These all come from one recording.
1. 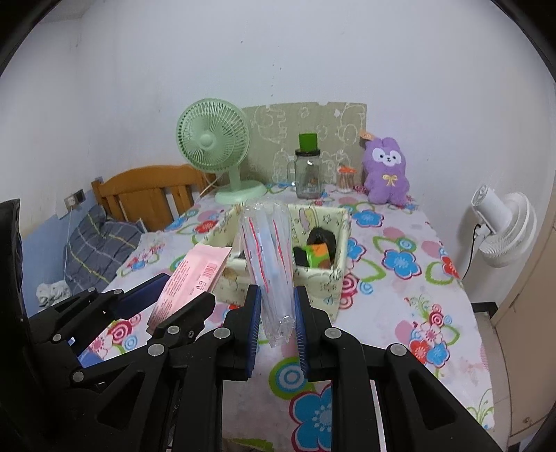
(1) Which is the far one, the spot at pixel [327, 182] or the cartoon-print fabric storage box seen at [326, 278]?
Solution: the spot at pixel [327, 182]
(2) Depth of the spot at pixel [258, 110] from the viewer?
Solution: 0.628 m
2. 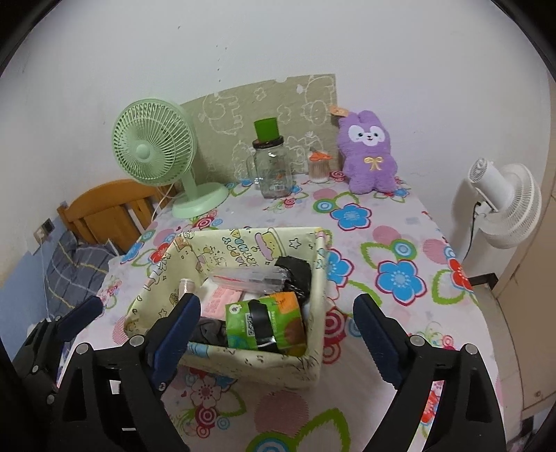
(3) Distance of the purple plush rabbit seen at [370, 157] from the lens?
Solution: 0.425 m
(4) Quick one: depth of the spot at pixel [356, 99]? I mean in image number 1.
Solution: 0.532 m
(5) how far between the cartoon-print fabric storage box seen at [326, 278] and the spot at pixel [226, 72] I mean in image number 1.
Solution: 0.740 m
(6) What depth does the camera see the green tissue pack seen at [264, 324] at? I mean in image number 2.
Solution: 0.190 m
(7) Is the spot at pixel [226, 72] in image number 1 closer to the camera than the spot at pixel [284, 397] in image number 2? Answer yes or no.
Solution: no
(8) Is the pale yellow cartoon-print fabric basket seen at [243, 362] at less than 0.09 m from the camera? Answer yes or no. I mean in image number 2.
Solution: no
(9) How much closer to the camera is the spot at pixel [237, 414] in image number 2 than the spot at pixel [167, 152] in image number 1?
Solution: 0.614 m
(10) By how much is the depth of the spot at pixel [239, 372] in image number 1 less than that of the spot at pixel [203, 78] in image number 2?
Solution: 0.382 m
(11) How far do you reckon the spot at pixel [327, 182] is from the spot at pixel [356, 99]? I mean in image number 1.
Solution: 0.309 m
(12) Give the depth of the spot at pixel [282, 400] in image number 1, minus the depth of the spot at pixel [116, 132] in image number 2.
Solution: -0.150 m
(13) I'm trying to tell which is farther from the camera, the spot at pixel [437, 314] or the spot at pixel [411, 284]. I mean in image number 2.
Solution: the spot at pixel [411, 284]
